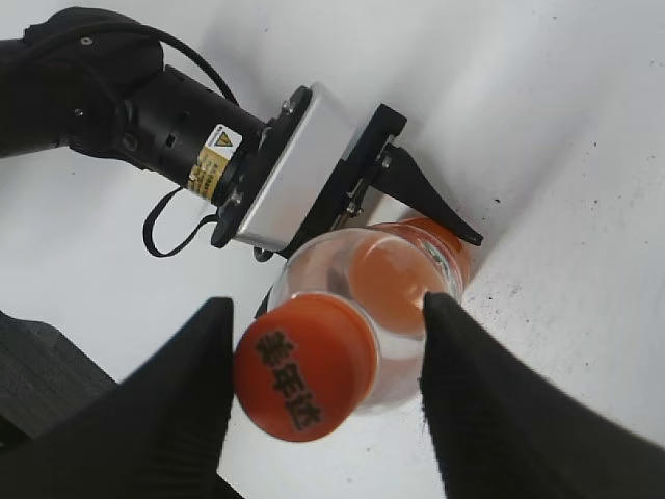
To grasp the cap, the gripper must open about 3.3 centimetres.
